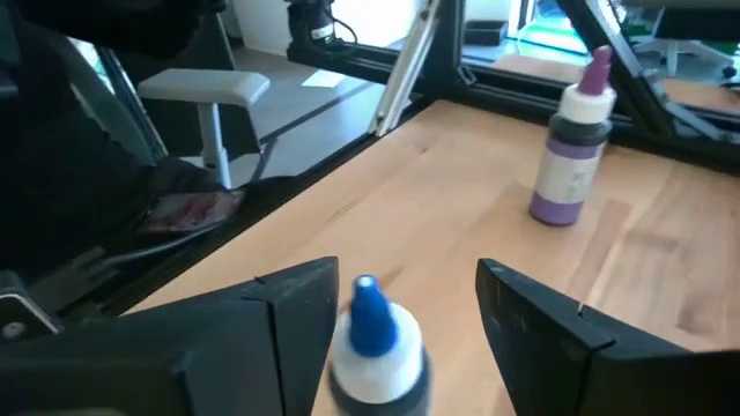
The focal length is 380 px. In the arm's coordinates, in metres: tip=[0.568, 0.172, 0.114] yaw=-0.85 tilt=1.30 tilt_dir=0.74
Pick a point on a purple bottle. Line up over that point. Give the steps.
Purple bottle: at (569, 156)
Where the gripper would land: below the image
Gap right in the image ≈ 0.108 m
Gap up in the image ≈ 0.133 m
Image right, in the arm's axes = (cos(yaw), sin(yaw)) = (cos(-0.85), sin(-0.85)) = (0.660, -0.751)
Image up, in the arm's axes = (-sin(yaw), cos(yaw)) = (0.751, 0.660)
Move = gap right × image right + gap up × image up = 0.108 × (0.660, -0.751) + 0.133 × (0.751, 0.660) = (0.171, 0.007) m
Goal = tip + move = (0.568, 0.172) + (0.171, 0.007) = (0.739, 0.179) m
Distance to move = √(0.171² + 0.007²) = 0.171 m
Already lined up (within 0.02 m)? 0.171 ≥ 0.02, so no
